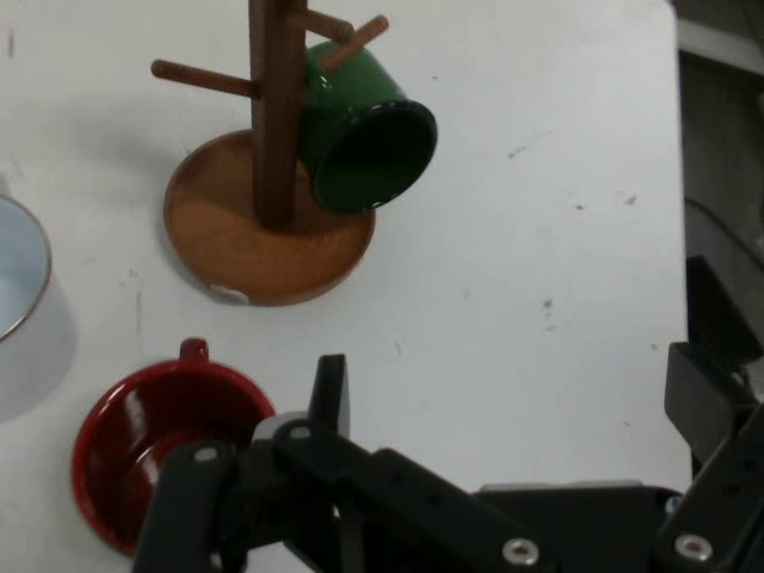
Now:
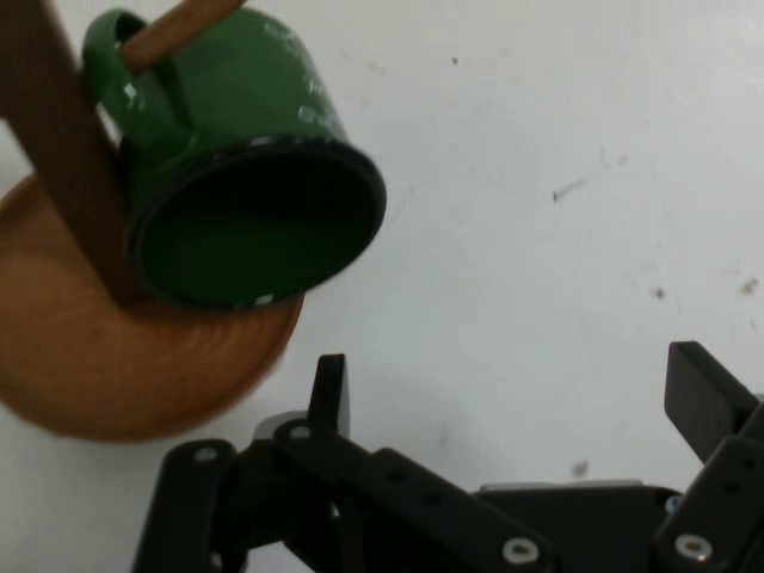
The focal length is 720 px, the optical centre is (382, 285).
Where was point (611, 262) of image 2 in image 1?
[549, 191]
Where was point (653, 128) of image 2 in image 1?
[563, 113]
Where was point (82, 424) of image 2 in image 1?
[258, 293]
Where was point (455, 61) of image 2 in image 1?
[434, 78]
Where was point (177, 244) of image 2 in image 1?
[324, 172]
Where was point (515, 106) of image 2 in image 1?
[477, 103]
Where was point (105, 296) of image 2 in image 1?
[253, 222]
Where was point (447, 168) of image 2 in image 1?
[442, 142]
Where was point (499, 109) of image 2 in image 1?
[468, 105]
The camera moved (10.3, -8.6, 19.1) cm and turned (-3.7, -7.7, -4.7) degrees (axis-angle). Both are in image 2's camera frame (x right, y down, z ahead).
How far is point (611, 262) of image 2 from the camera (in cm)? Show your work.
In image 1: (549, 191)
Lens distortion: small
With the camera's turn undone = (549, 191) rotated by (3.7, 7.7, 4.7) degrees = (667, 157)
Disparity in y = 157 - 262 = -105 px
Pixels from centre = 157 - 285 = -128 px
Depth = (focal length · move down - pixels from centre · move ahead) / disparity = (720 · (-8.6) - (-128) · 19.1) / (-105) = (-6192 - (-2444.8)) / (-105) = -3747.2 / (-105) = 35.7 cm
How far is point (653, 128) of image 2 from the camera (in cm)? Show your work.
In image 1: (563, 113)
Lens distortion: small
With the camera's turn undone = (563, 113) rotated by (3.7, 7.7, 4.7) degrees = (691, 74)
Disparity in y = 74 - 128 = -54 px
Pixels from centre = 74 - 285 = -211 px
Depth = (focal length · move down - pixels from centre · move ahead) / disparity = (720 · (-8.6) - (-211) · 19.1) / (-54) = (-6192 - (-4030.1)) / (-54) = -2161.9 / (-54) = 40.0 cm
